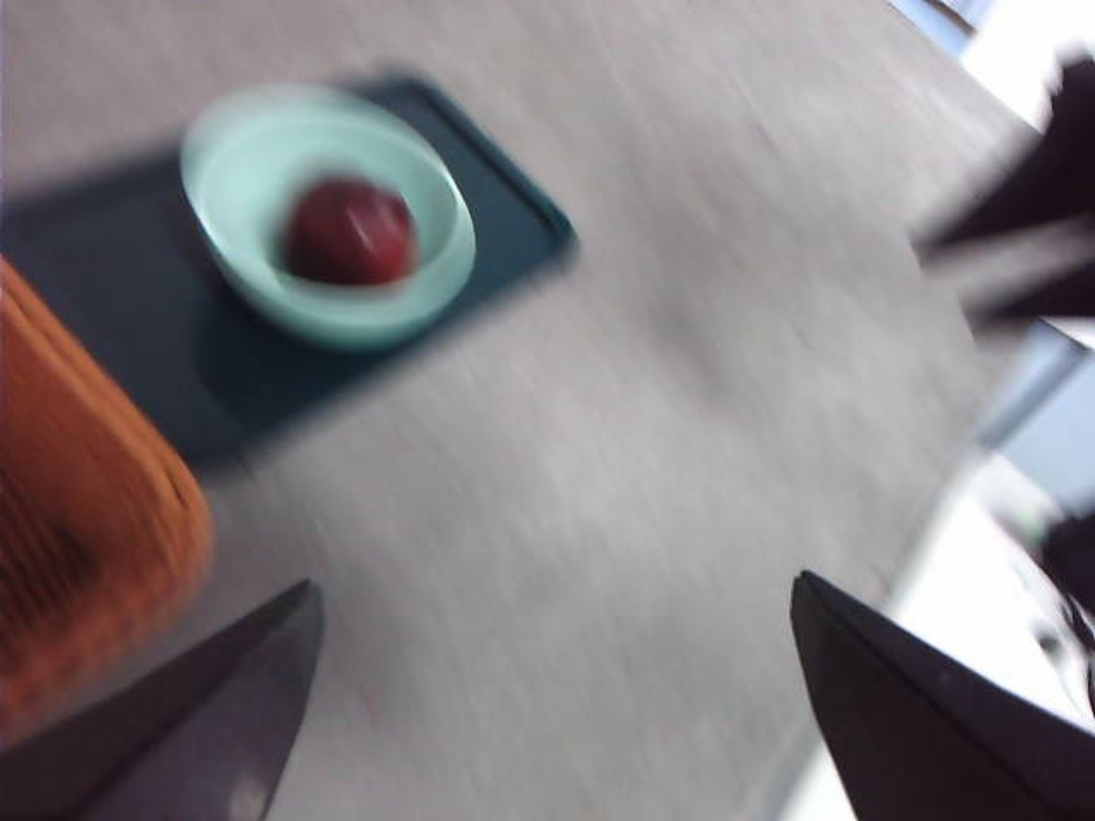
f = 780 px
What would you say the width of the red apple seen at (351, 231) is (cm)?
Close to 5.6 cm.

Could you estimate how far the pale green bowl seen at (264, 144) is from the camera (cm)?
Approximately 38.0 cm.

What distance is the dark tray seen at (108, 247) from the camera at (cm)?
I'd estimate 36.6 cm.

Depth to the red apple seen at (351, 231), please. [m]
It's about 0.347 m away.

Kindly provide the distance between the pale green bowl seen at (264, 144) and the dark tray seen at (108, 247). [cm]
Roughly 8.7 cm.

